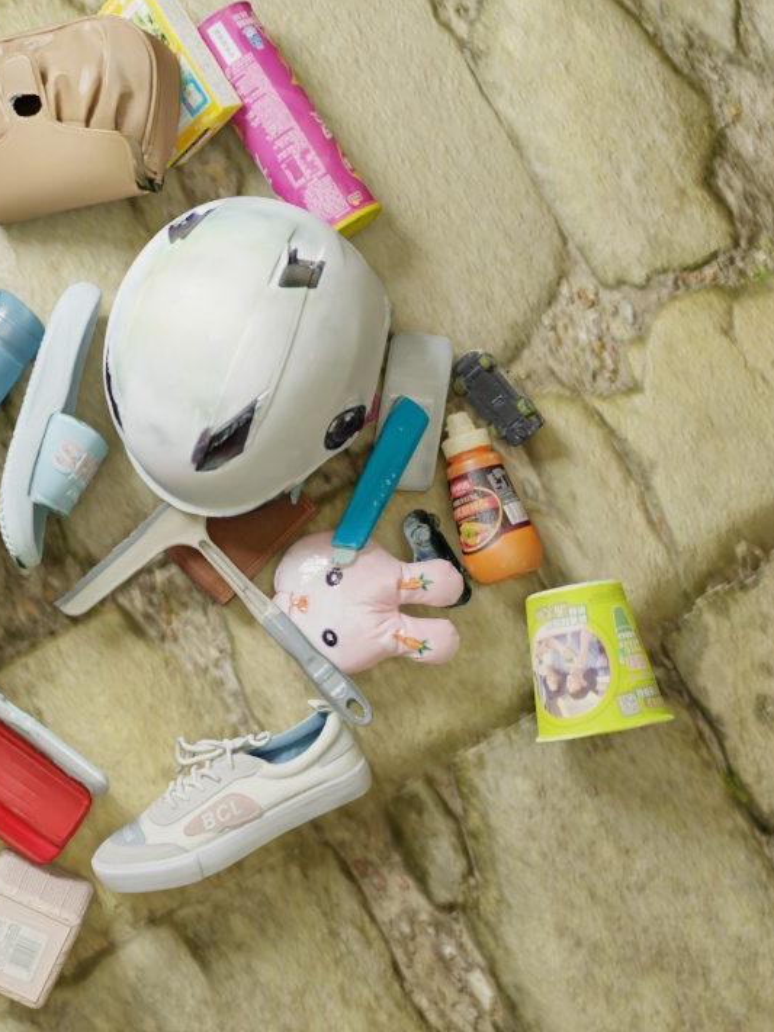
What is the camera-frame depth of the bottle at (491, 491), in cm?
113.0
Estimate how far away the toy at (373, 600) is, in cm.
111.1
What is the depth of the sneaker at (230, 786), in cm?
109.0
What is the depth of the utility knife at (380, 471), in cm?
110.7
